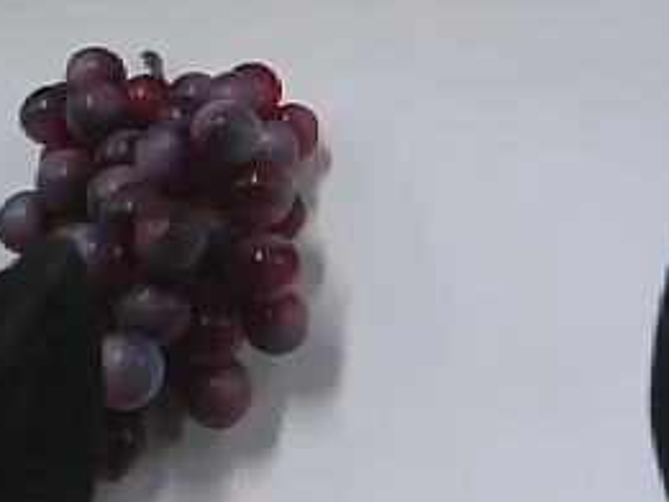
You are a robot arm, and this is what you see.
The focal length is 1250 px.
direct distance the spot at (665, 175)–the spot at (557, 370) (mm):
80
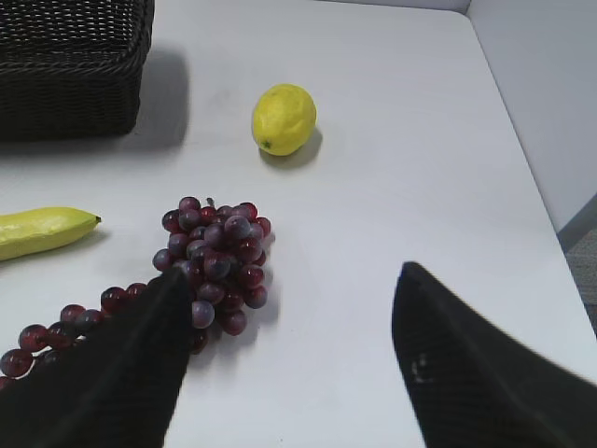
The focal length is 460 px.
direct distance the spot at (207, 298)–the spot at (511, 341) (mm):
241
